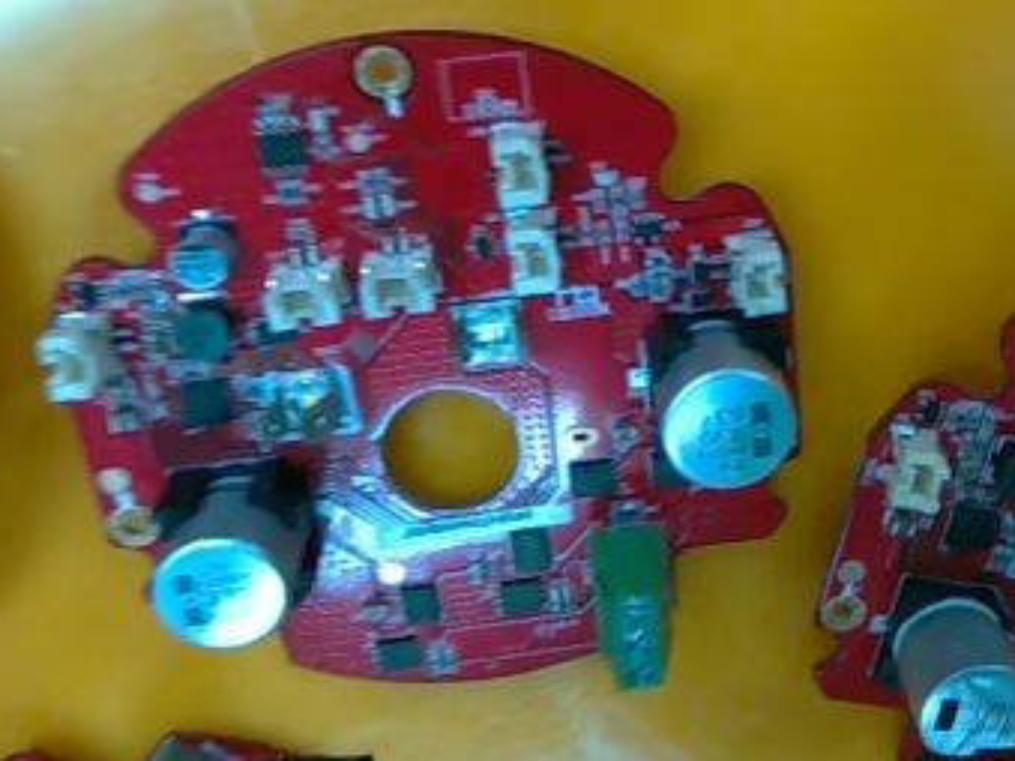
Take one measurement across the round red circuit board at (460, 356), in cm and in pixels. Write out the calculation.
Physical span ≈ 9.0 cm
Edge pixels: (43, 356), (791, 356)
Span in pixels = 791 - 43 = 748 px
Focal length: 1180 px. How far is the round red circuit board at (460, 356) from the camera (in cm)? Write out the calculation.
Distance = focal length × physical span / span in pixels = 1180 × 9.0 / 748 = 14.2 cm
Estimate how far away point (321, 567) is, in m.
0.157
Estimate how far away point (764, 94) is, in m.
0.154
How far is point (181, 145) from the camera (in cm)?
13.6
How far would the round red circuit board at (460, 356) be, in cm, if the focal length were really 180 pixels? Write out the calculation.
Distance = focal length × physical span / span in pixels = 180 × 9.0 / 748 = 2.2 cm
